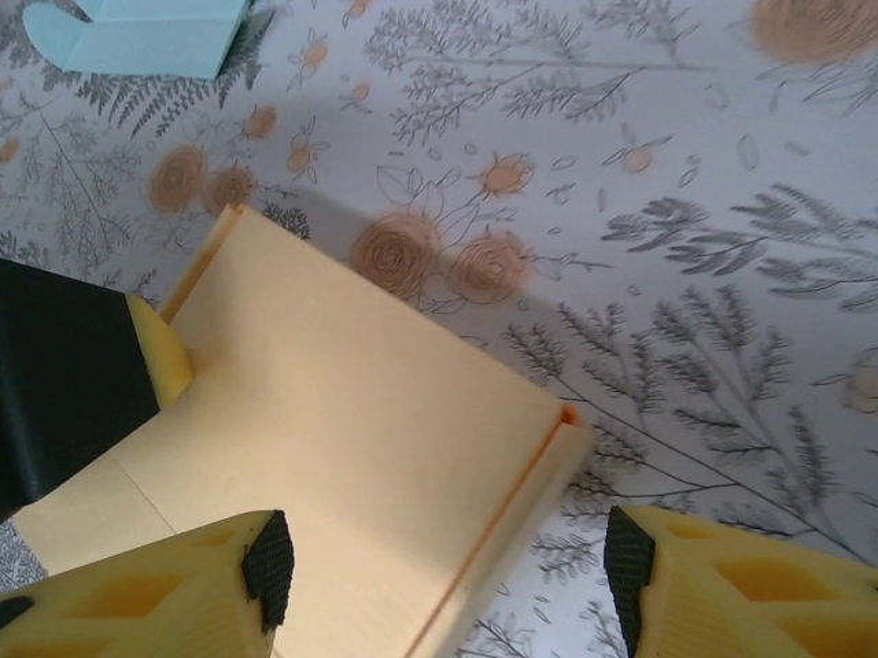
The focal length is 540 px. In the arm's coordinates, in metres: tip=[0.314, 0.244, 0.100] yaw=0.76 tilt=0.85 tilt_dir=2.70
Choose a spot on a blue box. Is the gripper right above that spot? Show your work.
Blue box: at (151, 34)
Spot straight below the gripper: (524, 525)
Gap right in the image ~ -0.222 m
Gap up in the image ~ 0.286 m
Image right, in the arm's axes = (cos(yaw), sin(yaw)) = (cos(0.76), sin(0.76)) = (0.725, 0.689)
Image up, in the arm's axes = (-sin(yaw), cos(yaw)) = (-0.689, 0.725)
Move = gap right * image right + gap up * image up = -0.222 * (0.725, 0.689) + 0.286 * (-0.689, 0.725) = (-0.358, 0.054) m
Target = tip + move = (0.314, 0.244) + (-0.358, 0.054) = (-0.044, 0.298) m
Distance to move = sqrt((-0.358)**2 + 0.054**2) = 0.362 m
Lined up (within 0.02 m)? 0.362 >= 0.02, so no
